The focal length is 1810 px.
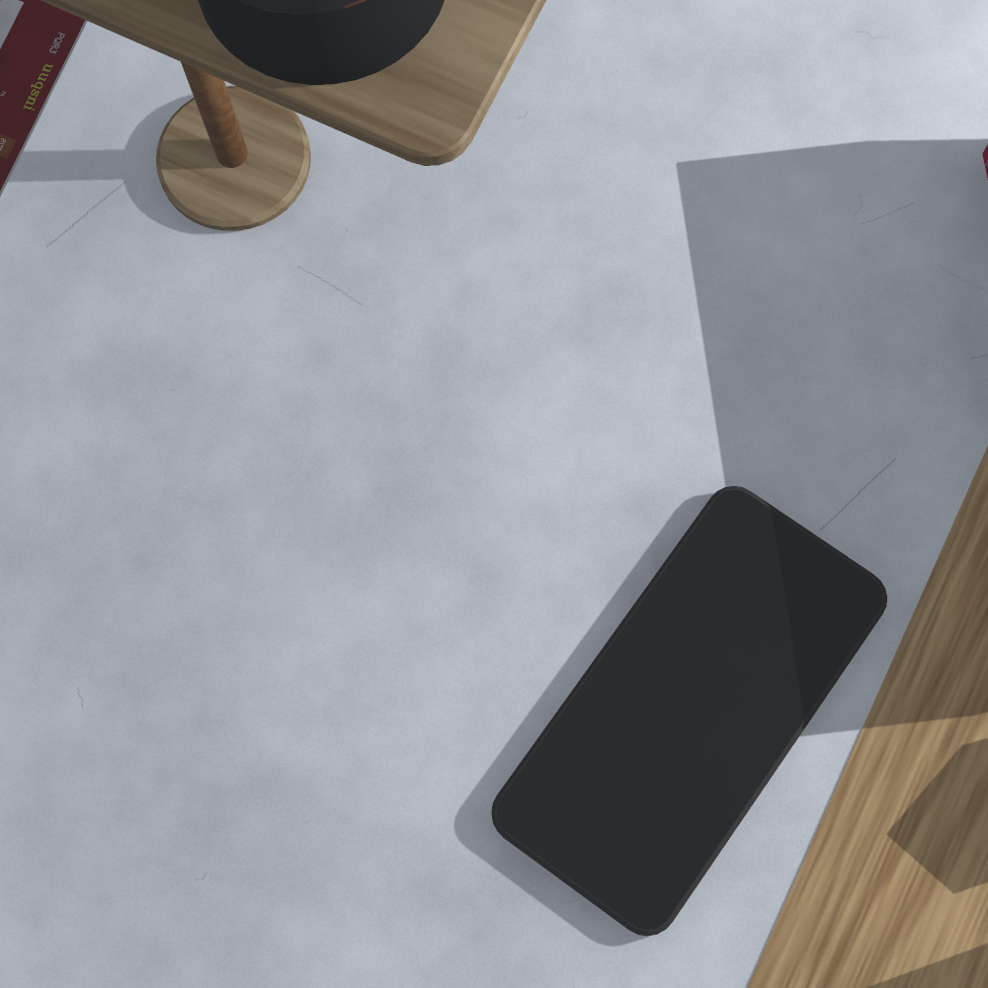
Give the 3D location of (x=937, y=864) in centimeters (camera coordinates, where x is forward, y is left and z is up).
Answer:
(65.5, -16.0, -13.4)

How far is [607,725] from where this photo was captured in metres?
0.663

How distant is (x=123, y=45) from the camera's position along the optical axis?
748mm

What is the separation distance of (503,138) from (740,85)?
0.326 feet

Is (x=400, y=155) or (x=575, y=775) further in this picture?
(x=575, y=775)

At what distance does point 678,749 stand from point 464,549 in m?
0.110

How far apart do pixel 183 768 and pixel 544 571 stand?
15.3 cm

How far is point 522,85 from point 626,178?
0.059 metres

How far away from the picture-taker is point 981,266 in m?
0.716

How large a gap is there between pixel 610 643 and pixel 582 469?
70mm

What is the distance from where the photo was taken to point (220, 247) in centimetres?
72.4

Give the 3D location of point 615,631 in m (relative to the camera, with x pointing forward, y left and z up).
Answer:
(0.673, -0.045, -0.051)

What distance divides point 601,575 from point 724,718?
0.071 meters

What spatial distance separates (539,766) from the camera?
0.659 meters

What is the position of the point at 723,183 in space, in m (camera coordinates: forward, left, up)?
(0.727, -0.092, 0.125)

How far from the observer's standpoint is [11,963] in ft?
2.141

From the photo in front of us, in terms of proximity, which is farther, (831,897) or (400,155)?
(831,897)

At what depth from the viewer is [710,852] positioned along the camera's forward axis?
650mm

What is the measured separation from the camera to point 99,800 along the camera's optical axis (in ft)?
2.190

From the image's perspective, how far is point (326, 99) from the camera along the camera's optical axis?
52.7 cm
